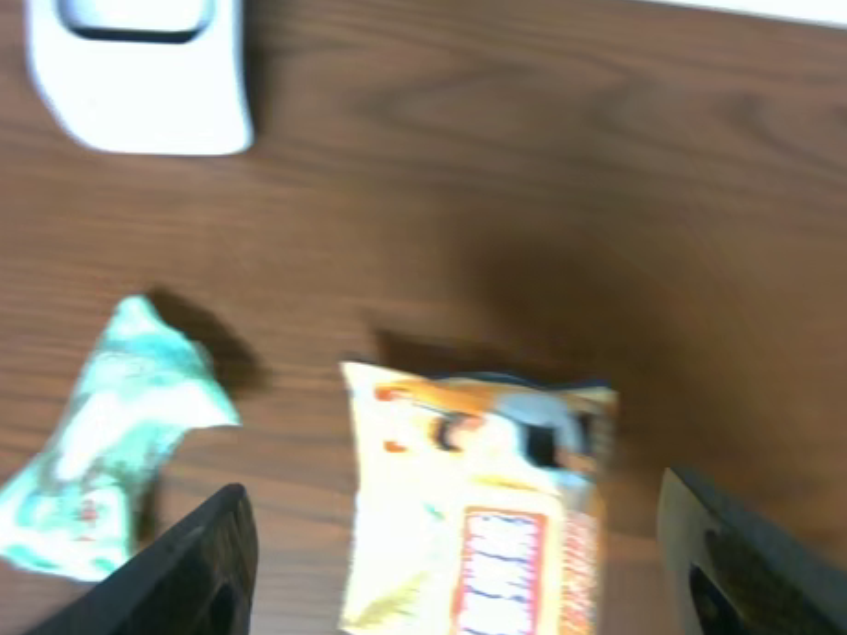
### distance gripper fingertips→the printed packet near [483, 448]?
14.5 centimeters

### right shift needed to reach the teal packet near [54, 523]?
no

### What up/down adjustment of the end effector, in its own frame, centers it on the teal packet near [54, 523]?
down by 10.4 centimeters

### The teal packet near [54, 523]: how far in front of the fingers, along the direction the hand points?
10.6 centimeters

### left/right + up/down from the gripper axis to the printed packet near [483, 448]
right by 1.5 centimeters and down by 7.8 centimeters

